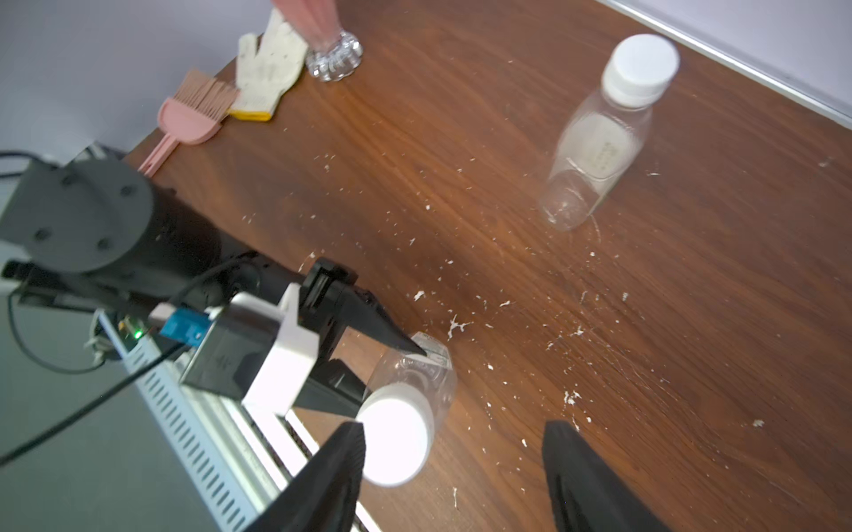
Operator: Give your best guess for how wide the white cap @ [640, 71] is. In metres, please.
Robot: 0.041 metres
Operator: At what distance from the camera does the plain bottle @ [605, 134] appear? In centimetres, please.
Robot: 23.3 centimetres
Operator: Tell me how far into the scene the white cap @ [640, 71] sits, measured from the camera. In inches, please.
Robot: 7.8 inches
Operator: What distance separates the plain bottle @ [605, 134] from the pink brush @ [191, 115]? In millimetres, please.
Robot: 605 millimetres
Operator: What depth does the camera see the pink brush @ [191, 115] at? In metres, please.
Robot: 0.483 metres
